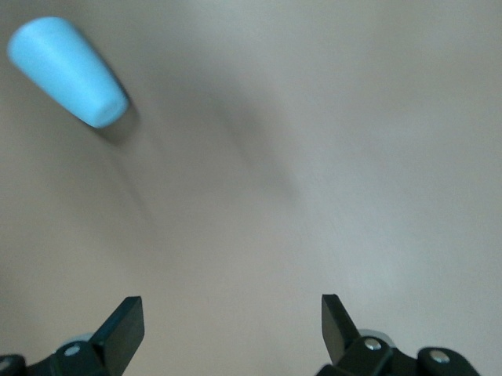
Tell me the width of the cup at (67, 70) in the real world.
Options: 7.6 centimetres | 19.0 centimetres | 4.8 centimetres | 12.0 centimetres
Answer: 7.6 centimetres
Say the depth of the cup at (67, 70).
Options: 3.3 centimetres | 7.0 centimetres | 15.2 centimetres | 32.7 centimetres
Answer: 32.7 centimetres
